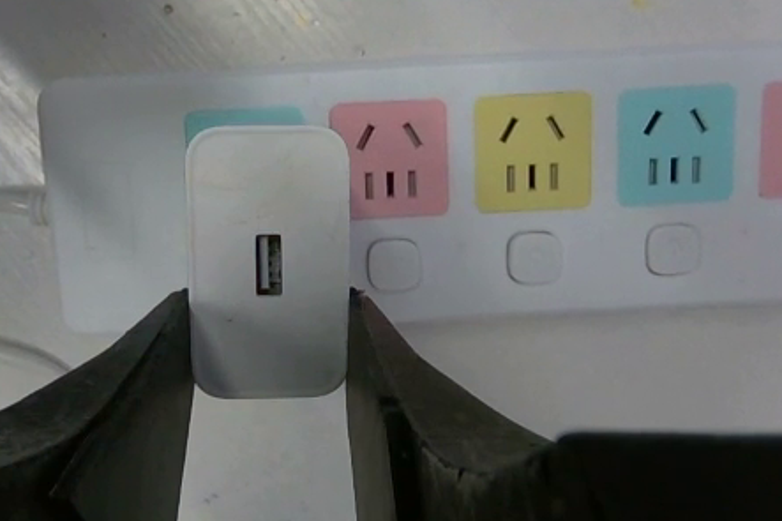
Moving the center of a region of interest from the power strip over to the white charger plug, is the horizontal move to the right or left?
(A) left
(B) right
(A) left
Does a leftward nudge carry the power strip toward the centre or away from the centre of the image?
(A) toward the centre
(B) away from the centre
(A) toward the centre
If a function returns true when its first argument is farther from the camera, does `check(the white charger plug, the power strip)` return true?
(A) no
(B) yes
(A) no
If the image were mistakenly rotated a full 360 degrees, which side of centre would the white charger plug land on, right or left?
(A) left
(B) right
(A) left
